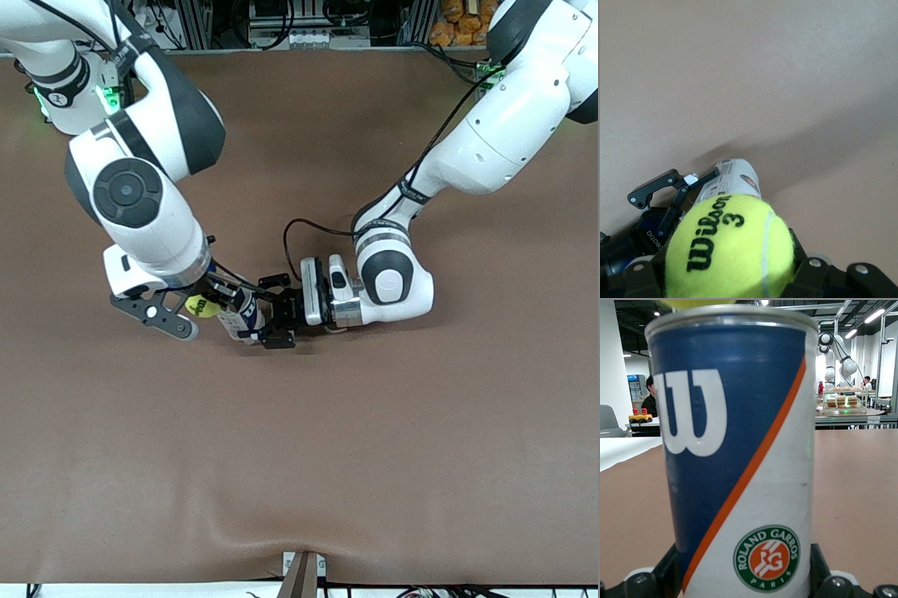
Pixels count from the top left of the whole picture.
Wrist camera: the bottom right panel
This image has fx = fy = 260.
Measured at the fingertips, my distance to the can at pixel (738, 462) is 92 mm.
